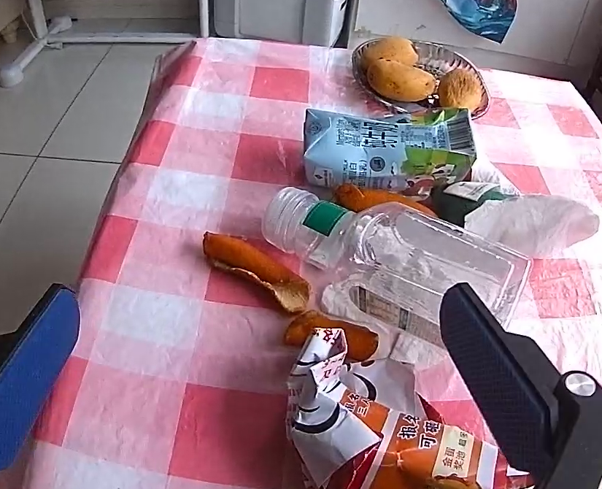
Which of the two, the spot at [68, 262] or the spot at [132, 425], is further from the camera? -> I think the spot at [68, 262].
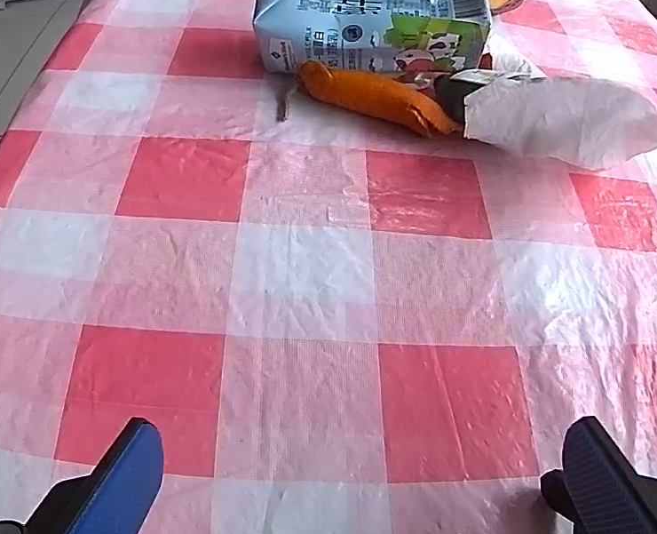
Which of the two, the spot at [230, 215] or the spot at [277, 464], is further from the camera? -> I think the spot at [230, 215].
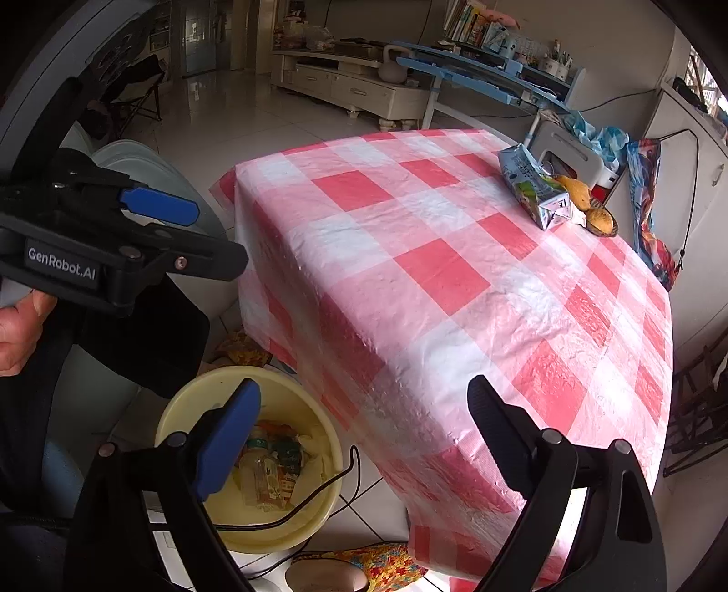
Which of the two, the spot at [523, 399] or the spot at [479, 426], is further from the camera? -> I think the spot at [523, 399].
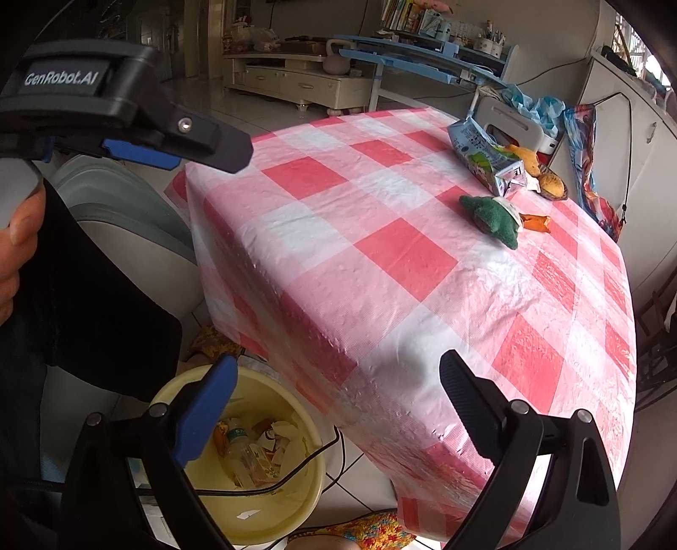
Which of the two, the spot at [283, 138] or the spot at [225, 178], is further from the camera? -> I think the spot at [283, 138].
